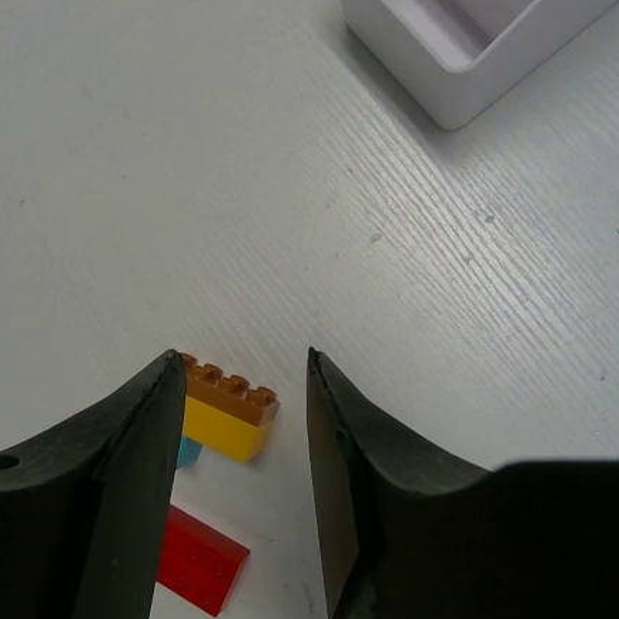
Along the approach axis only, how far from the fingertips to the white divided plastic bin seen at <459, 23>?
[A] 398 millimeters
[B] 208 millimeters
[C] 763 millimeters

[B]

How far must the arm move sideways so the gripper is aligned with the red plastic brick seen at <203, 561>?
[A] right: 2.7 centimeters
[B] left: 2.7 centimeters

[B]

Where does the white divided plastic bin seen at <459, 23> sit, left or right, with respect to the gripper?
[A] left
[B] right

[B]

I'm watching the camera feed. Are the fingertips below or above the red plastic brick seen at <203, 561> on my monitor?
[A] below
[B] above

[B]

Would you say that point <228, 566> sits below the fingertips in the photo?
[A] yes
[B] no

[A]

